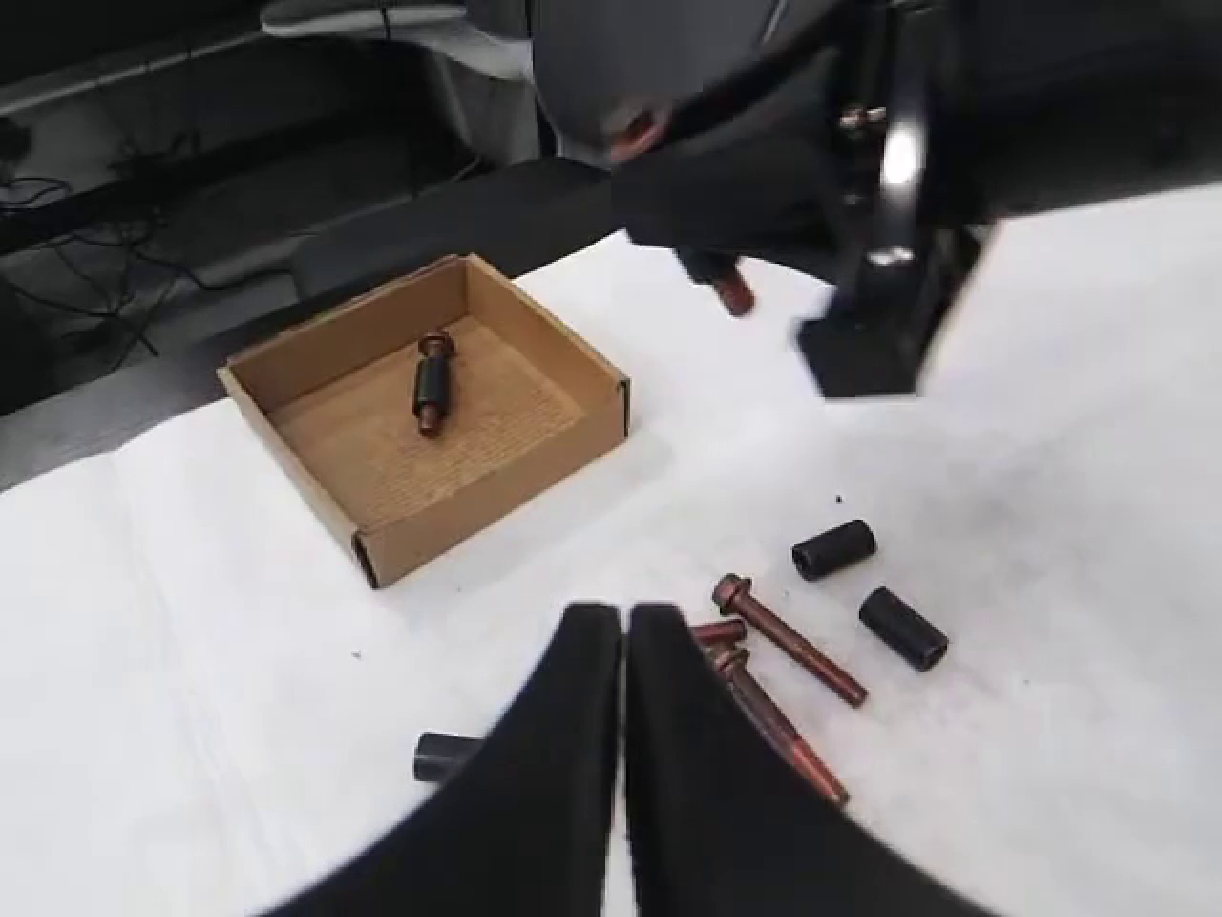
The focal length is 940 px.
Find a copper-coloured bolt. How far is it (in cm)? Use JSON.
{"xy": [732, 593], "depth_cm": 40.2}
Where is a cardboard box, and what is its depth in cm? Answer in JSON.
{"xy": [319, 390], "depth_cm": 53.2}
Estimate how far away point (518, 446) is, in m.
0.49
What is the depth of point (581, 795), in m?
0.07
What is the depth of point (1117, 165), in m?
0.19
